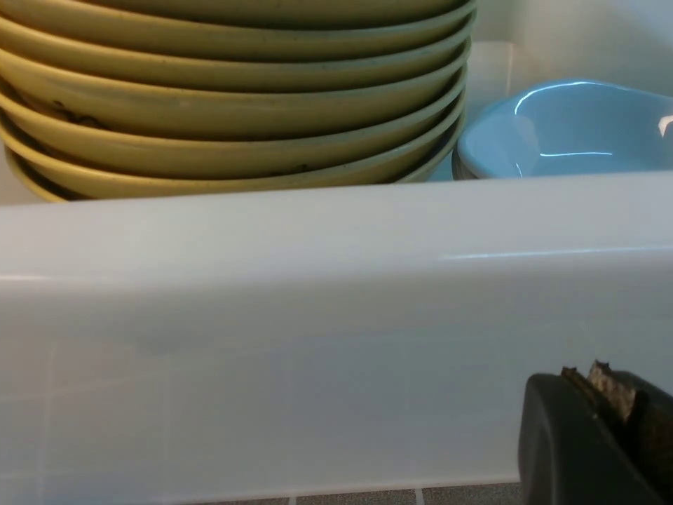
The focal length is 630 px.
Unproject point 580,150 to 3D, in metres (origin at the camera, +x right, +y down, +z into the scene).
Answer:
(0.120, -0.050, 0.313)

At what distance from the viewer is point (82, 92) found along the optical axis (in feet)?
0.714

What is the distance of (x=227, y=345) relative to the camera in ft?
0.511

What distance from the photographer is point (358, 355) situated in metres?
0.163

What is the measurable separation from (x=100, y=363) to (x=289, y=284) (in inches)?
2.20

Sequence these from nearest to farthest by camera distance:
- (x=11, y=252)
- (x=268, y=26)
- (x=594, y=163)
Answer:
(x=11, y=252) → (x=268, y=26) → (x=594, y=163)

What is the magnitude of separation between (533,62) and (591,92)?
0.269m

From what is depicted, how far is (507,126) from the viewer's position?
0.306 metres

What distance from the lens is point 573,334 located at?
0.523 ft

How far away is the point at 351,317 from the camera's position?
0.149 m

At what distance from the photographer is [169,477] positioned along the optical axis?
0.214 m

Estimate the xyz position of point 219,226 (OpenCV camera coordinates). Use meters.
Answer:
(-0.027, -0.006, 0.145)

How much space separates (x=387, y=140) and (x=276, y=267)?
0.370 ft

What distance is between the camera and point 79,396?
170 millimetres

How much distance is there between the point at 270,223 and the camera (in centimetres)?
14.6

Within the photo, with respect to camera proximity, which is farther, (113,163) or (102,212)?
(113,163)

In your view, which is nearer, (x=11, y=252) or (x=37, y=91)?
(x=11, y=252)

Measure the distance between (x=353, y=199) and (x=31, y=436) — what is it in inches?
4.72

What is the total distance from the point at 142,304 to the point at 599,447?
97 mm

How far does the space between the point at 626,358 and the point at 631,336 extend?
1.1 cm

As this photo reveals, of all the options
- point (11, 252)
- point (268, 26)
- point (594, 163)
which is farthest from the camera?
point (594, 163)

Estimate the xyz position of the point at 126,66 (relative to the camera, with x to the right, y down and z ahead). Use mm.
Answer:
(-70, -62, 213)
